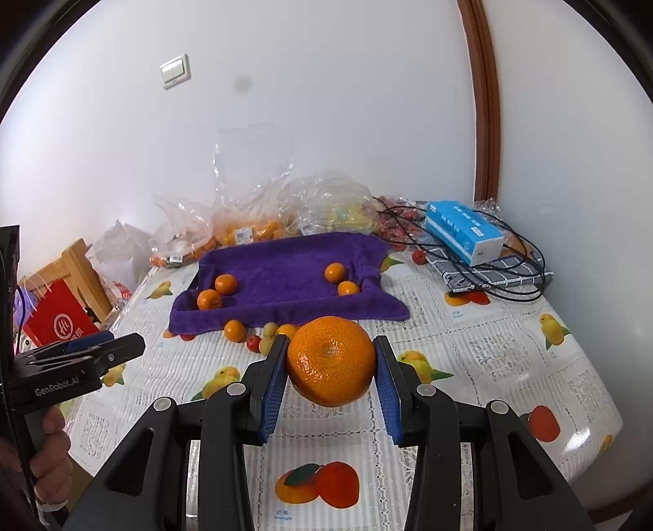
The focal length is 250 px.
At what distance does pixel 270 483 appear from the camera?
18.6 cm

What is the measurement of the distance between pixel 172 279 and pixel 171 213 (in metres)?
0.157

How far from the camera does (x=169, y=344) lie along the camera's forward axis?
1.166ft

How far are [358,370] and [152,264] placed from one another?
71.4cm

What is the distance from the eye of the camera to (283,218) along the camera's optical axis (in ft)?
1.736

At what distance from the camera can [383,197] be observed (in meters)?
0.629

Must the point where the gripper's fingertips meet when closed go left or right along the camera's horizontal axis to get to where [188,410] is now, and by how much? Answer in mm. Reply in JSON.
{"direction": "left", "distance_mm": 50}

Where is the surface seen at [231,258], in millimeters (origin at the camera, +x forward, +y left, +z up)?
(519, 217, 43)

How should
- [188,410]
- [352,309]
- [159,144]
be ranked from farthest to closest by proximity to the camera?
[159,144]
[352,309]
[188,410]

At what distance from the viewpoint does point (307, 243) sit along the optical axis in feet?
1.687

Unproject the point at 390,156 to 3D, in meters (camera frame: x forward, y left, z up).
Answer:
(0.581, -0.152, 0.311)

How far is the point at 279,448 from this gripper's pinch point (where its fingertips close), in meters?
0.177

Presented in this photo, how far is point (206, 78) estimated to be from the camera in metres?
0.427

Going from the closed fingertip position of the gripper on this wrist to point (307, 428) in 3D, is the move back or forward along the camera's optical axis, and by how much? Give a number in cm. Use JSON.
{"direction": "forward", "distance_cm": 10.6}

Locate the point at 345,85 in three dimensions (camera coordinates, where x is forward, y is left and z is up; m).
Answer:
(0.472, -0.035, 0.458)

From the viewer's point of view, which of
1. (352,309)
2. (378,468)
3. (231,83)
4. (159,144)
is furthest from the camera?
(159,144)

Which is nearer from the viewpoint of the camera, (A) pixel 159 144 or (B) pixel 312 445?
(B) pixel 312 445

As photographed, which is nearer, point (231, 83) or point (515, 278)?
point (515, 278)

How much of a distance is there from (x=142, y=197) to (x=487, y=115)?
102.4cm

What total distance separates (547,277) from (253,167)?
62.5cm

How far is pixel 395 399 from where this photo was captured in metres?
0.075

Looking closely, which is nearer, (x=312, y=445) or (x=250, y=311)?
(x=312, y=445)

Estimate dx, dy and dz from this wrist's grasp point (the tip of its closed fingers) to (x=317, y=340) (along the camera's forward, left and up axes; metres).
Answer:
(-0.026, 0.007, 0.010)

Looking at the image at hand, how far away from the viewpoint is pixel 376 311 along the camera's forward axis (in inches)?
14.02

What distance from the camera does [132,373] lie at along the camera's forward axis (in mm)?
302

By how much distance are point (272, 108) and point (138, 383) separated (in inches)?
25.09

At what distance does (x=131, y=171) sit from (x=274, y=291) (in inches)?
25.33
